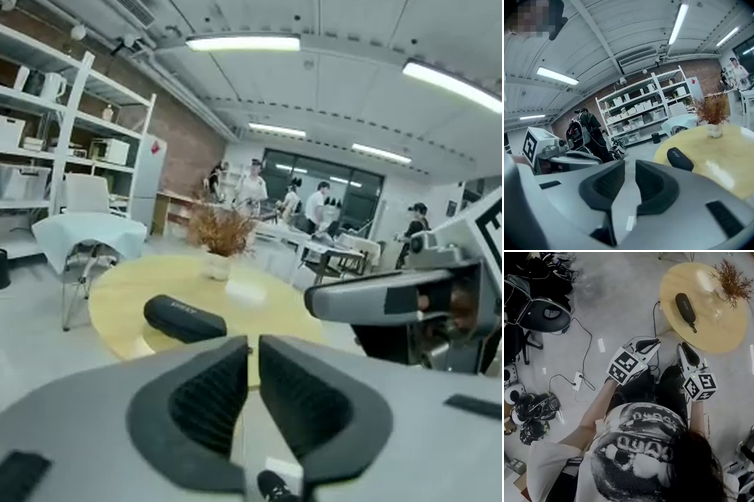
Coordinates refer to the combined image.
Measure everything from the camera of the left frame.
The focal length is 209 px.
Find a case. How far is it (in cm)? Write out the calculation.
Position in the image: (183, 318)
Opposite edges: (177, 339), (191, 304)
Size in the image = sqrt((191 - 177)^2 + (339 - 304)^2) = 38 px
Physical size ≈ 6.1 cm
Distance = focal length * physical size / size in the image = 209 * 6.1 / 38 = 33.5 cm
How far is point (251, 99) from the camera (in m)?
3.741
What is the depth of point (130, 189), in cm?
230.4
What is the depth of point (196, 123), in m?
4.195
